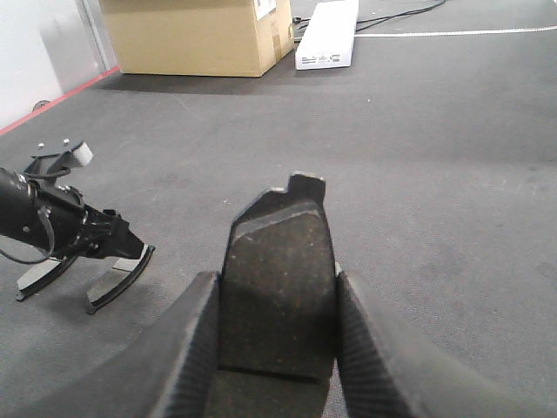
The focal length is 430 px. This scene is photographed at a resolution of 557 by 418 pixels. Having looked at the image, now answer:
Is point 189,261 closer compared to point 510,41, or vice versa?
point 189,261

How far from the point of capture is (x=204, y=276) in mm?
116

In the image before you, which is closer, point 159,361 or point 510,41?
point 159,361

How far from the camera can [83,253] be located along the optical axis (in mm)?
464

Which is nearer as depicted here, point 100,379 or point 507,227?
point 100,379

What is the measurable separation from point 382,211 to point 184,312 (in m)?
0.524

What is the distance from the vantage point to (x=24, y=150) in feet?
3.010

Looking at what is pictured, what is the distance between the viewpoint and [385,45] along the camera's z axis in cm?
121.0

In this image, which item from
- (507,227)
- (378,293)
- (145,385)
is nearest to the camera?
(145,385)

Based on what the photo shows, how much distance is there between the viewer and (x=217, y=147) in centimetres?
81.5

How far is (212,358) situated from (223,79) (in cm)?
110.5

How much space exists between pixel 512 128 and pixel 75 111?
970 millimetres

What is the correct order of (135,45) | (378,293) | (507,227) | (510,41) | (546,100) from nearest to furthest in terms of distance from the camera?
(378,293), (507,227), (546,100), (510,41), (135,45)

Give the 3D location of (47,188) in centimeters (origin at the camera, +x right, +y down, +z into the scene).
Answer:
(-22.6, -0.7, 42.6)

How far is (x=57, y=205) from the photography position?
1.420ft

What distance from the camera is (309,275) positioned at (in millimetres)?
114

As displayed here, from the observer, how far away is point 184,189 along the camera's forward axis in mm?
704

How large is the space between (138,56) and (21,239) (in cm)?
93.0

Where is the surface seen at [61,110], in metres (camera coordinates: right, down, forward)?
(-0.551, -0.218, 1.105)

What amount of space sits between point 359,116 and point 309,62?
32.5 cm

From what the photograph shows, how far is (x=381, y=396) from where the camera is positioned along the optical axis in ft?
0.250

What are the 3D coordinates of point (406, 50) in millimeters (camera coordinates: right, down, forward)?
(342, -388, 1154)

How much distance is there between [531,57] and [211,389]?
1130mm
